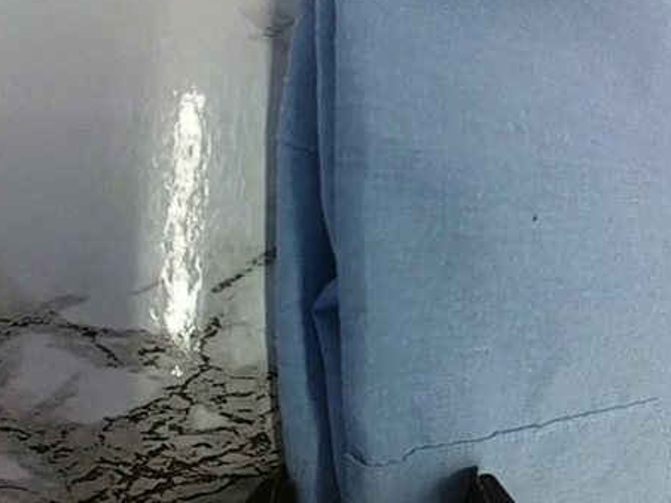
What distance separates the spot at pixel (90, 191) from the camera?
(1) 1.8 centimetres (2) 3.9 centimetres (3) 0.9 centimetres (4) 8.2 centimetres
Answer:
4
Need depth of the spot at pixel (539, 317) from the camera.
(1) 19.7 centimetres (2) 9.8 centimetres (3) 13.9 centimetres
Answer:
2
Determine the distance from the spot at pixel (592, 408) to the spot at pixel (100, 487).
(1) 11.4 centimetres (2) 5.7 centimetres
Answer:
1
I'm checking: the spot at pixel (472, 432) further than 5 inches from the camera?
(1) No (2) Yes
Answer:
1
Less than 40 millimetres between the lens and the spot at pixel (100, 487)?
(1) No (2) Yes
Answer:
1
